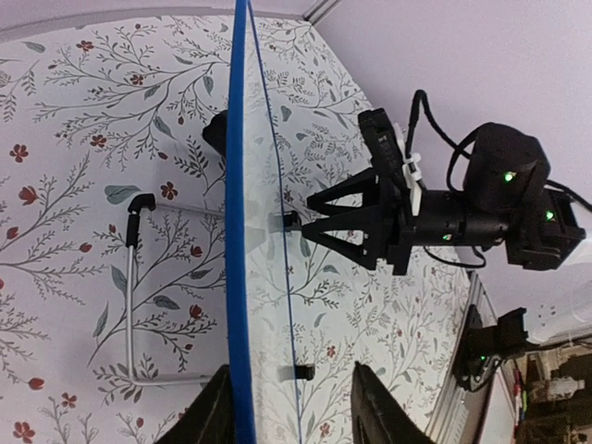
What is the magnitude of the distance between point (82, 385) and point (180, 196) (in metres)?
0.181

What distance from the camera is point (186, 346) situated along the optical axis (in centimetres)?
23.0

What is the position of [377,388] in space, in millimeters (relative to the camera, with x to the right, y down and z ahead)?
(23, 46, 76)

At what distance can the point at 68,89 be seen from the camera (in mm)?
228

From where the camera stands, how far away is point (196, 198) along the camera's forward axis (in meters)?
0.286

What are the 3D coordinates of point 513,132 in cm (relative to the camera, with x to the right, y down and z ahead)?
(19.1, -7.4, 22.1)

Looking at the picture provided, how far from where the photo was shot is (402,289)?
17.77 inches

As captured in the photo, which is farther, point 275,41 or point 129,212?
point 275,41

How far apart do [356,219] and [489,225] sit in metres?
0.130

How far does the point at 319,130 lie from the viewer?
455 millimetres

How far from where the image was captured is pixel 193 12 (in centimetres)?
37.4

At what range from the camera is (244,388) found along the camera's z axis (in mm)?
74

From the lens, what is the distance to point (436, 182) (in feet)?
2.125

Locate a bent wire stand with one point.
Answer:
(130, 297)

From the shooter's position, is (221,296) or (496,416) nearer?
(221,296)

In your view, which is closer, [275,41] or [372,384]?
[372,384]

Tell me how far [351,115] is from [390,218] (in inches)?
13.25

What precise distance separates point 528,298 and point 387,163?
0.725 meters
